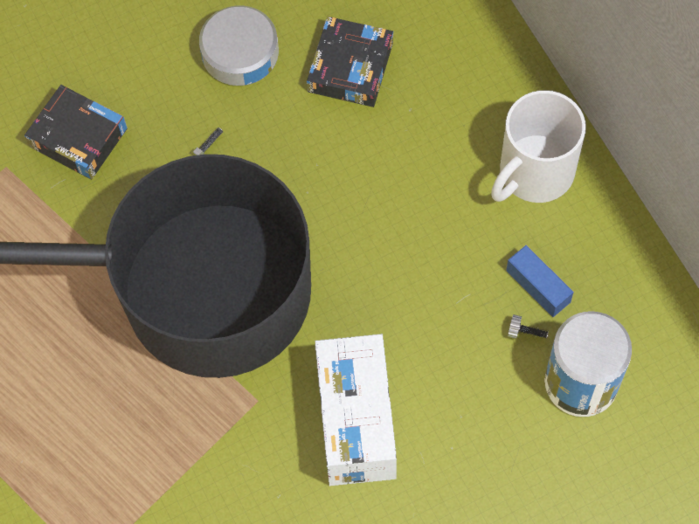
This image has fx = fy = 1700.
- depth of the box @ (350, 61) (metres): 1.83
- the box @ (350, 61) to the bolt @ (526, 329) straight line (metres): 0.35
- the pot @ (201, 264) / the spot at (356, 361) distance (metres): 0.22
